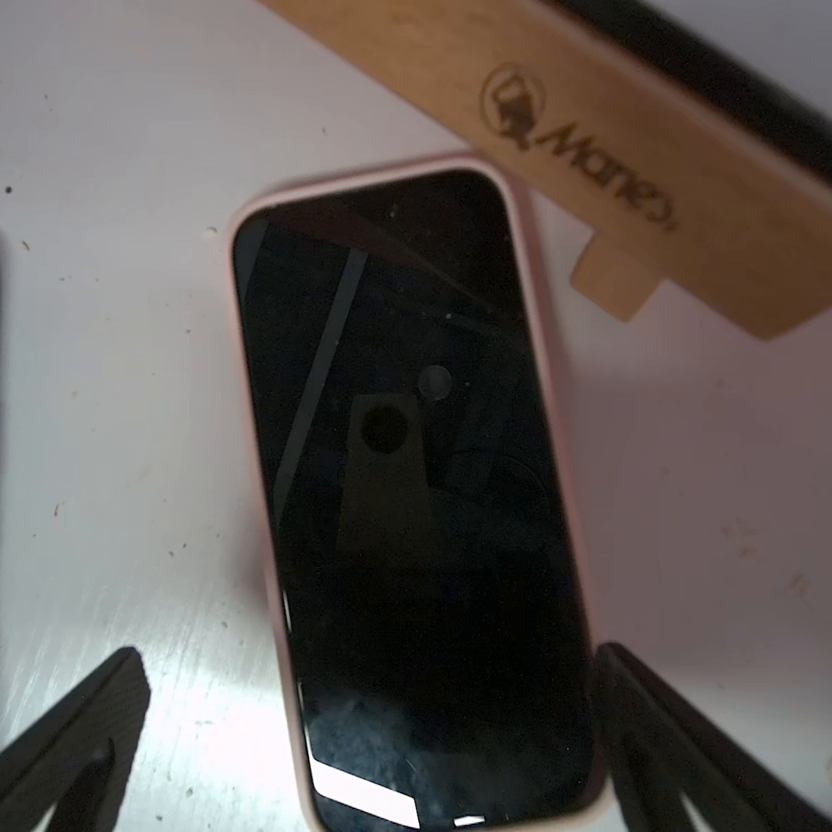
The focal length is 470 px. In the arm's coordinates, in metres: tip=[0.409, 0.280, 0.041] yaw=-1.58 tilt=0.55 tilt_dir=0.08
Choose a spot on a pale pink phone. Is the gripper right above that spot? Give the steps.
Pale pink phone: at (410, 468)
Where the gripper would land: (368, 636)
Error right in the image ≈ 0.010 m
Error up in the image ≈ 0.039 m
Image right, in the arm's axes = (cos(yaw), sin(yaw)) = (cos(-1.58), sin(-1.58)) = (-0.009, -1.000)
Image up, in the arm's axes = (-sin(yaw), cos(yaw)) = (1.000, -0.009)
Move = error right × image right + error up × image up = 0.010 × (-0.009, -1.000) + 0.039 × (1.000, -0.009) = (0.039, -0.010) m
Goal = tip + move = (0.409, 0.280) + (0.039, -0.010) = (0.448, 0.270) m
Length of the move = √(0.039² + (-0.010)²) = 0.040 m
Lined up (within 0.02 m)? 0.040 ≥ 0.02, so no
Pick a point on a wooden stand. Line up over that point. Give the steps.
Wooden stand: at (641, 180)
Where the gripper would land: (368, 636)
Error right in the image ≈ 0.042 m
Error up in the image ≈ 0.080 m
Image right, in the arm's axes = (cos(yaw), sin(yaw)) = (cos(-1.58), sin(-1.58)) = (-0.009, -1.000)
Image up, in the arm's axes = (-sin(yaw), cos(yaw)) = (1.000, -0.009)
Move = error right × image right + error up × image up = 0.042 × (-0.009, -1.000) + 0.080 × (1.000, -0.009) = (0.080, -0.043) m
Goal = tip + move = (0.409, 0.280) + (0.080, -0.043) = (0.489, 0.237) m
Length of the move = √(0.080² + (-0.043)²) = 0.091 m
Lined up already (within 0.02 m)? 0.091 ≥ 0.02, so no
